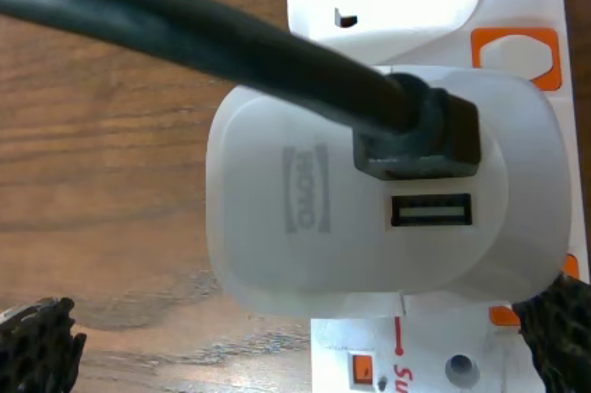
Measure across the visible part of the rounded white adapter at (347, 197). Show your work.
True size ~ 6.6 cm
Edges: (207, 214), (567, 171)
Apparent size = sqrt((567 - 207)**2 + (214 - 171)**2) = 363 px
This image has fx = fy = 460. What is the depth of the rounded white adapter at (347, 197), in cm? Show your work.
Depth = focal length * true size / apparent size = 460 * 6.6 / 363 = 8.4 cm
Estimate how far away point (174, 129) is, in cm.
16.2
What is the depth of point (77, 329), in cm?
16.6
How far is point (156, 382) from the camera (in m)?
0.155
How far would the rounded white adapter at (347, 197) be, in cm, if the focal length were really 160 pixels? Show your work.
Depth = focal length * true size / apparent size = 160 * 6.6 / 363 = 2.9 cm
